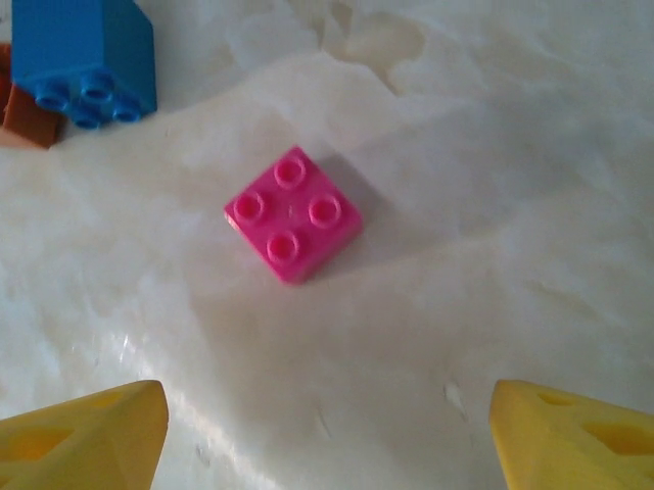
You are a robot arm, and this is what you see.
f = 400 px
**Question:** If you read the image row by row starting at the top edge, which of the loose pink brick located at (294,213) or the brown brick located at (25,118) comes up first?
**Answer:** the brown brick

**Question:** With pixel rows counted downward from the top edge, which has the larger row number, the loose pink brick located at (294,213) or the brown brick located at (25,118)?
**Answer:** the loose pink brick

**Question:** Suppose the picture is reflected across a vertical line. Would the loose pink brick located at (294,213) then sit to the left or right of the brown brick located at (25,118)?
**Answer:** left

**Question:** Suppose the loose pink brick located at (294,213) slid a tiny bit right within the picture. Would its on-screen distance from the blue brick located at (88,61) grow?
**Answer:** yes

